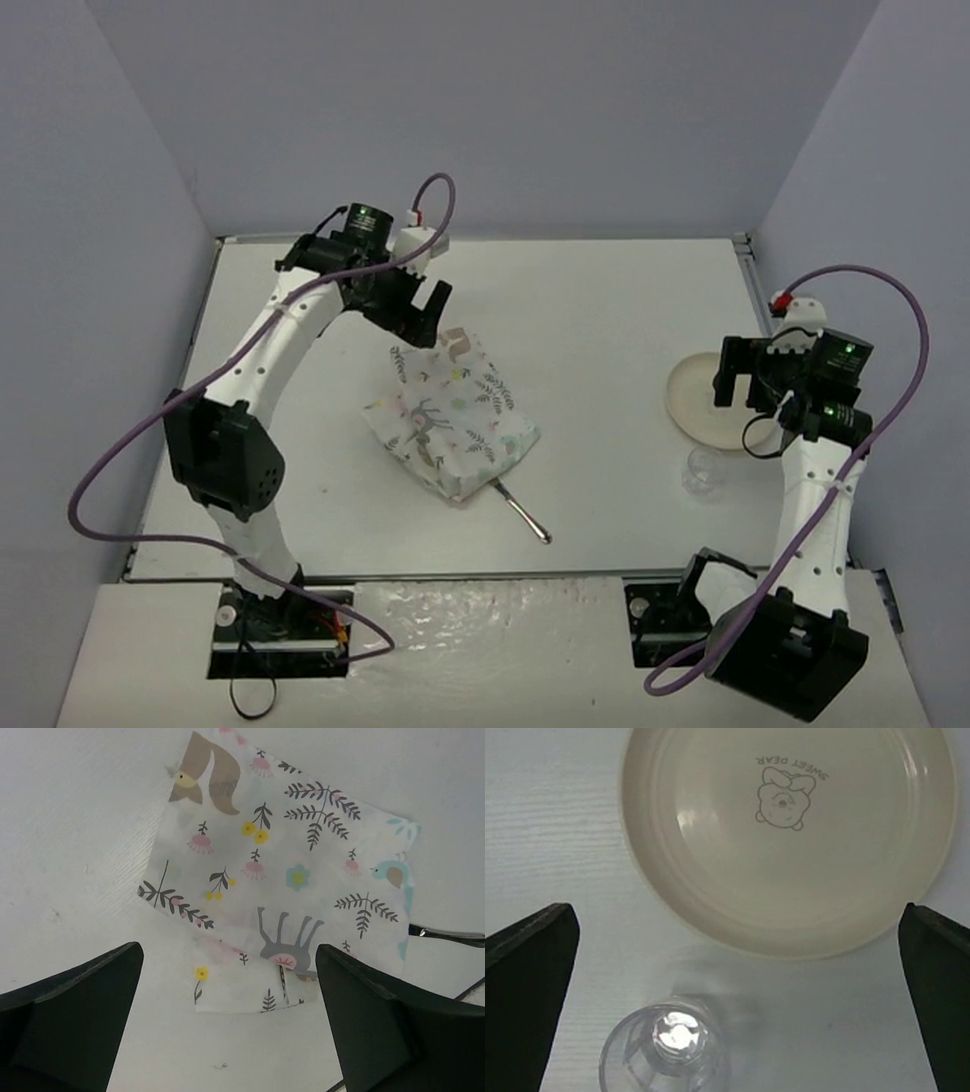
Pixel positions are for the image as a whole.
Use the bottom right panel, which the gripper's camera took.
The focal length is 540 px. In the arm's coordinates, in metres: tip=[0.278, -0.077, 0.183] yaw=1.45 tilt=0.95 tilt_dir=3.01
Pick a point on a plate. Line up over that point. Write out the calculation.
Plate: pixel (790, 808)
Going straight down, the gripper lands at: (734, 902)
Offset right in the picture: about 0.034 m
Offset up in the picture: about 0.058 m
Picture right, in the arm's axes = (cos(yaw), sin(yaw)) = (cos(1.45), sin(1.45)) = (0.121, 0.993)
Picture up, in the arm's axes = (-sin(yaw), cos(yaw)) = (-0.993, 0.121)
Move = offset right * picture right + offset up * picture up = 0.034 * (0.121, 0.993) + 0.058 * (-0.993, 0.121) = (-0.053, 0.041) m
Goal = tip + move = (0.278, -0.077) + (-0.053, 0.041) = (0.225, -0.036) m
Length of the move = sqrt((-0.053)^2 + 0.041^2) = 0.067 m
Lined up already (within 0.02 m)? 0.067 >= 0.02, so no
